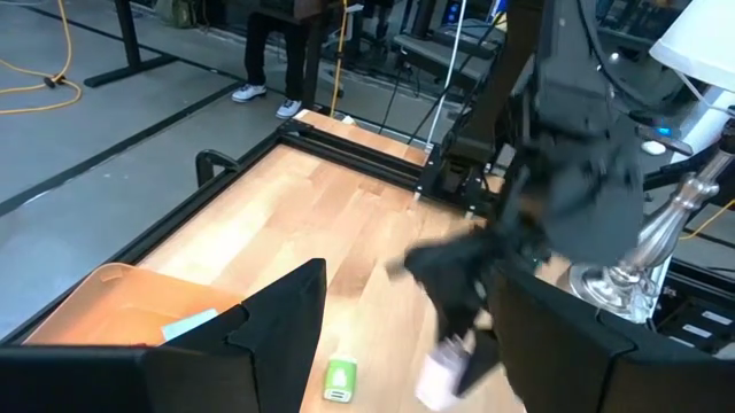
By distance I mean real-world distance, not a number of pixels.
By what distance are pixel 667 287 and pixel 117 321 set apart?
35.92 inches

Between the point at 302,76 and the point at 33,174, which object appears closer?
the point at 33,174

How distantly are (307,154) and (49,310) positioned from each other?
0.498m

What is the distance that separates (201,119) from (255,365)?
2701 millimetres

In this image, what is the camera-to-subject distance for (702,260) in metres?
2.310

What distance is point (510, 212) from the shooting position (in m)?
0.291

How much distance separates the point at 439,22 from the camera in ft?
3.731

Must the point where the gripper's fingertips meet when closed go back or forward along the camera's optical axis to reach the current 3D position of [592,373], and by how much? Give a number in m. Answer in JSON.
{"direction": "back", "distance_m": 0.047}

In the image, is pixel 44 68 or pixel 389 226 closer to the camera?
pixel 389 226

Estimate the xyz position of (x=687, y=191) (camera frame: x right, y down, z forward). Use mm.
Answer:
(409, -25, 475)

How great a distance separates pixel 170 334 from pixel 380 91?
10.191 ft

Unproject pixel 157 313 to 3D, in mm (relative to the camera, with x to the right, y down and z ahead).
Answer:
(-258, 125, 446)

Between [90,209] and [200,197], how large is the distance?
58.09 inches

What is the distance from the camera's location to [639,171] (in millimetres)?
236

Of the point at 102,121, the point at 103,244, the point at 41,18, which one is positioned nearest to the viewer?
the point at 103,244

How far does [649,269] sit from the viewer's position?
1.883 ft

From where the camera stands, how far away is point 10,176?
68.30 inches

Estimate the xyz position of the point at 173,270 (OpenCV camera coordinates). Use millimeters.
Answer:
(-265, 81, 498)

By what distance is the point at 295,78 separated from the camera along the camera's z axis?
238.6 centimetres

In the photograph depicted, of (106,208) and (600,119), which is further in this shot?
(106,208)

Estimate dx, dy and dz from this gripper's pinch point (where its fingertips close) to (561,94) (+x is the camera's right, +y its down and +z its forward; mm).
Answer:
(143, -112, 188)

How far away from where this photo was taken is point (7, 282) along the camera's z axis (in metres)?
1.344

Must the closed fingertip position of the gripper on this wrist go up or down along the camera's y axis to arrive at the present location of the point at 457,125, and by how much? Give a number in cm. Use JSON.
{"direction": "up", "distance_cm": 17.1}

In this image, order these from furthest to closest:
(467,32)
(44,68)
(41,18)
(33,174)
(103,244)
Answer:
(41,18), (44,68), (33,174), (103,244), (467,32)

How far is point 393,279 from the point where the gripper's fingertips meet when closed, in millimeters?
468

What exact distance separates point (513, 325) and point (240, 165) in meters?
0.661

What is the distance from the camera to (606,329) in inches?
2.57
